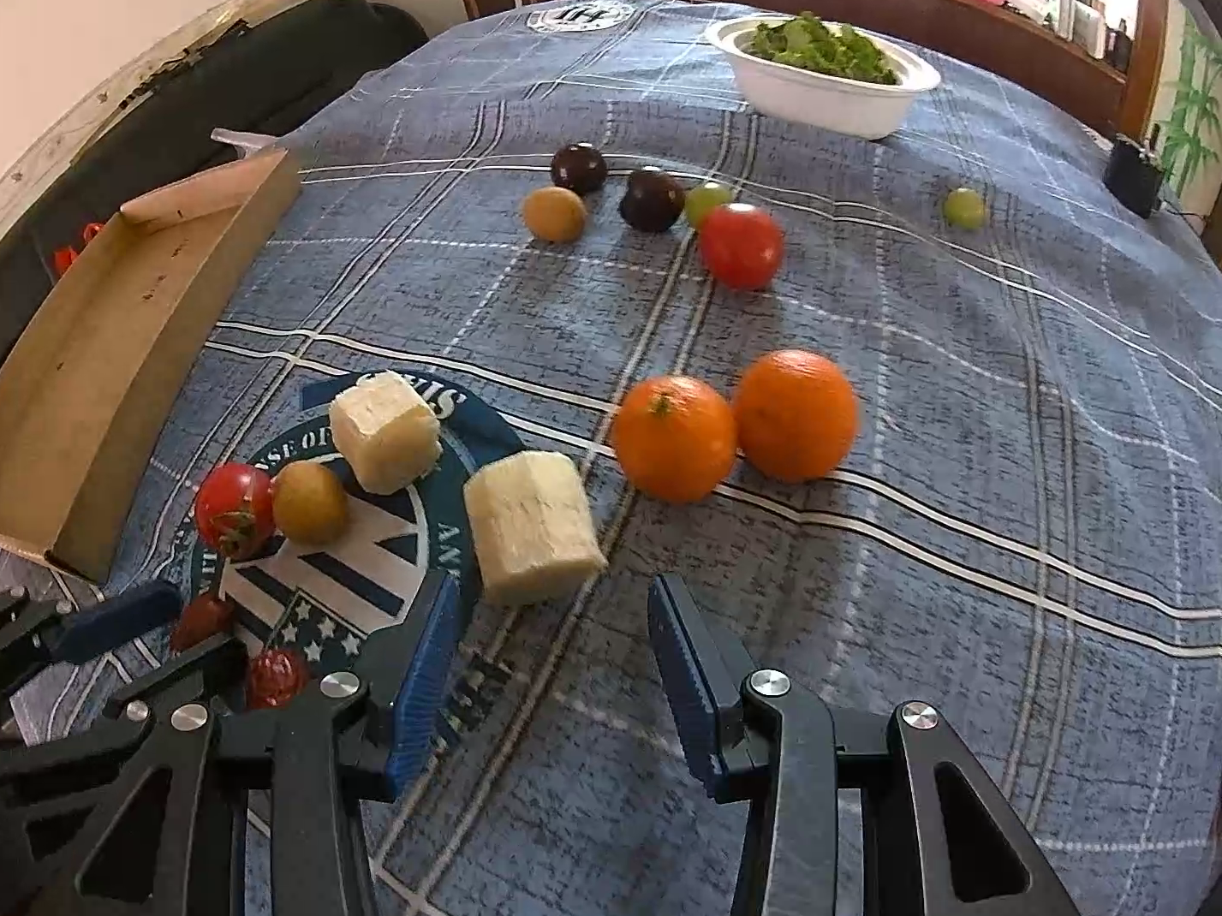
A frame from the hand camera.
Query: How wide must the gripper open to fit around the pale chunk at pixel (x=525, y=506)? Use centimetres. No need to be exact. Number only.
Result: 3
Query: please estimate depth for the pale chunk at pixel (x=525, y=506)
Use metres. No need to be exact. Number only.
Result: 0.13
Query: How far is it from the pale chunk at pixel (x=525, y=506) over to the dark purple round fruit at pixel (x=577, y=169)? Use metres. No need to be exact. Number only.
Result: 0.18
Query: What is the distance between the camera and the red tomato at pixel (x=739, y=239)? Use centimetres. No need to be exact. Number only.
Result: 17
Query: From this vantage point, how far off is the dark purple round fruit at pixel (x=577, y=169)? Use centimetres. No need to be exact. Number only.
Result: 23
